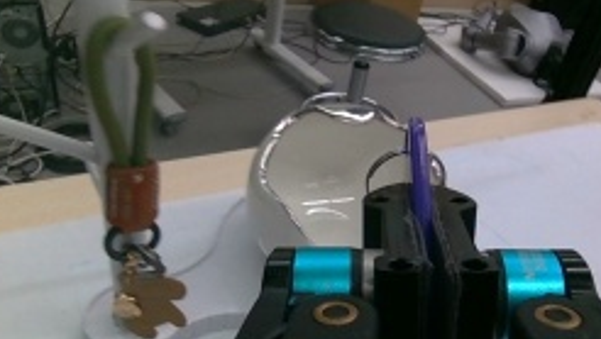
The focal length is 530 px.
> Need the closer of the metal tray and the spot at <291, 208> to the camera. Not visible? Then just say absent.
absent
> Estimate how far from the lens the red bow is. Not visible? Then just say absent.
absent
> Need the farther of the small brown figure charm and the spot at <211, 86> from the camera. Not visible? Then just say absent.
the spot at <211, 86>
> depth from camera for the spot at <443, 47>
2.55 metres
